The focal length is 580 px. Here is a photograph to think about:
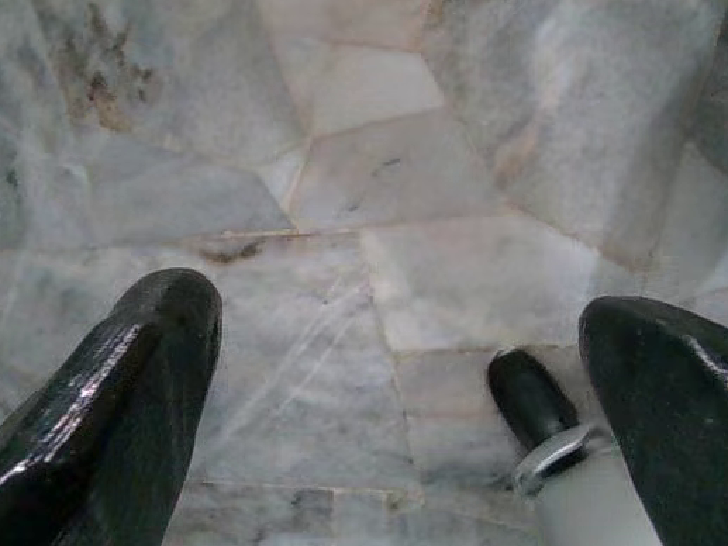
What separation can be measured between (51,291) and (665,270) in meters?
0.792

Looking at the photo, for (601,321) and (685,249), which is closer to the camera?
(601,321)

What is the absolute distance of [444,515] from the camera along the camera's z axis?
2.157 feet

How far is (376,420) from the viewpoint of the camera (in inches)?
26.69

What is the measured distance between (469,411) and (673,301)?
0.830 ft

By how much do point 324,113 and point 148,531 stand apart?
664 millimetres

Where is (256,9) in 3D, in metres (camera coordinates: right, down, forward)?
(-0.135, -0.333, 0.719)

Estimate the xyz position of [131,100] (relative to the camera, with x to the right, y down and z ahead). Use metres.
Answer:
(-0.311, -0.231, 0.762)

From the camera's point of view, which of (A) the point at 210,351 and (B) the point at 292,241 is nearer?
(A) the point at 210,351

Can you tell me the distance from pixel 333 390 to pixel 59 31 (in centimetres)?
62.5

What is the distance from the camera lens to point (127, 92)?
2.505ft

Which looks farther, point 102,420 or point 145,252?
point 145,252

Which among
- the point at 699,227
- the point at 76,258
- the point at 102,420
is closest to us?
the point at 102,420

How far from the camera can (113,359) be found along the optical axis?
67 mm

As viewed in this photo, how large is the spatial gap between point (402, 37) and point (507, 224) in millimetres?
255

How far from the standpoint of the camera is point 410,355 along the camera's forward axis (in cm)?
67.0

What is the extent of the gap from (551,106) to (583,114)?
3.6 centimetres

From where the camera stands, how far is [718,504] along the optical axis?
0.067 meters

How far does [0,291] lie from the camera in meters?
0.829

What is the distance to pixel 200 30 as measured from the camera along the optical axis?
29.02 inches

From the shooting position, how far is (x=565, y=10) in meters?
0.633

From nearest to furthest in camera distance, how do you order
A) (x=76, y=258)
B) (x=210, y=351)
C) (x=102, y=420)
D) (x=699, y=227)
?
(x=102, y=420) < (x=210, y=351) < (x=699, y=227) < (x=76, y=258)

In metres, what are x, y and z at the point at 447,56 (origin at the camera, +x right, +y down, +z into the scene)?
(0.097, -0.251, 0.662)
